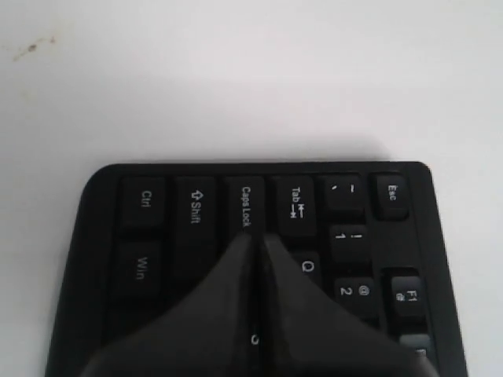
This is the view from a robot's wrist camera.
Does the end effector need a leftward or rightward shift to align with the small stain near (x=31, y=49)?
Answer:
left
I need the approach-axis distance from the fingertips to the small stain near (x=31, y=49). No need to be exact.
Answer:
around 0.09 m
